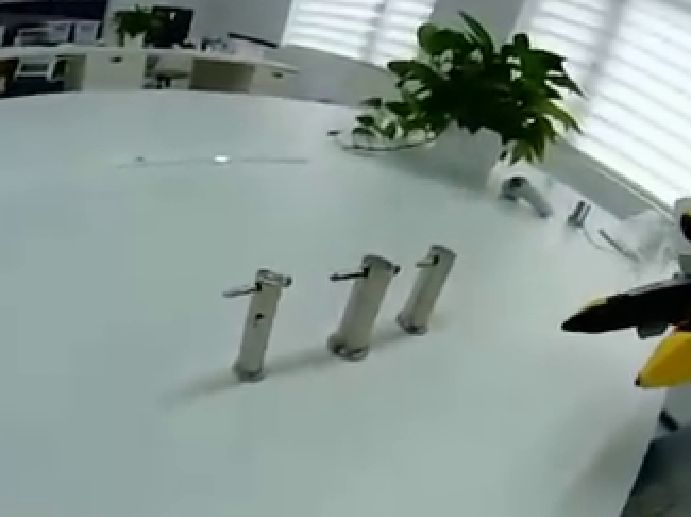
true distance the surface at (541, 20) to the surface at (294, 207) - 263.1 cm
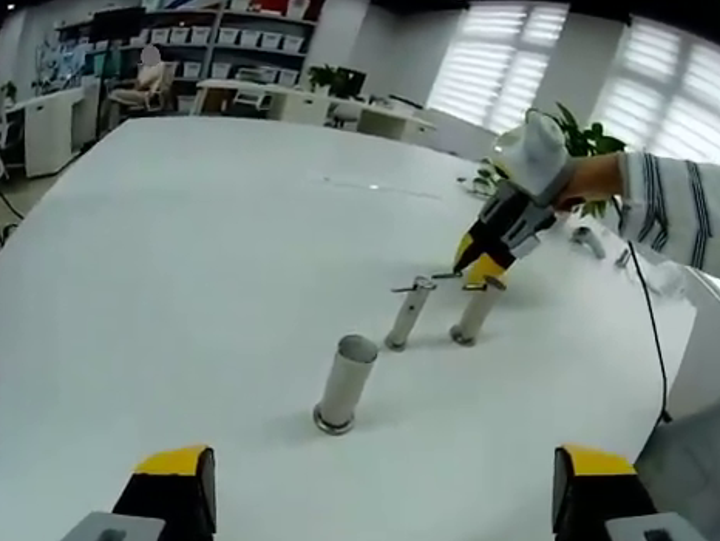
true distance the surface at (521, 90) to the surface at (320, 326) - 345.4 cm
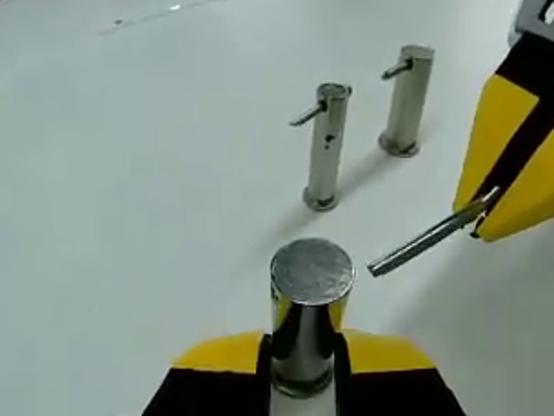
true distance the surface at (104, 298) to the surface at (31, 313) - 3.7 cm
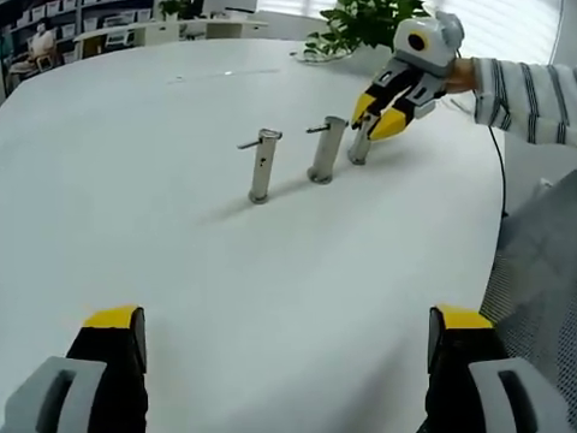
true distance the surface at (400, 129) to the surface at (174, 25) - 293.8 cm
